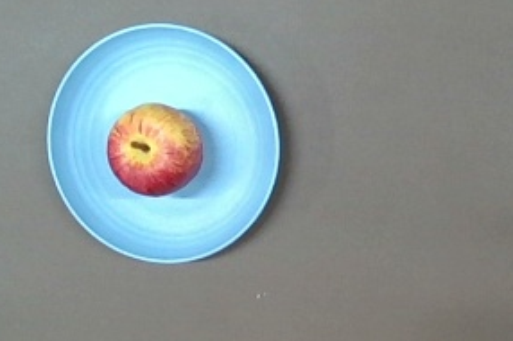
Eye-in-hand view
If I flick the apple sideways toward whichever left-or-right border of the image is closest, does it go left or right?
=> Left.
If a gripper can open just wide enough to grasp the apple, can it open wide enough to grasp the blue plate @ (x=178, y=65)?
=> No.
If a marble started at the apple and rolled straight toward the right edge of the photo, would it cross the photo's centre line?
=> Yes.
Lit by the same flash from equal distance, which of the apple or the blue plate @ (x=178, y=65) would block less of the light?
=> The apple.
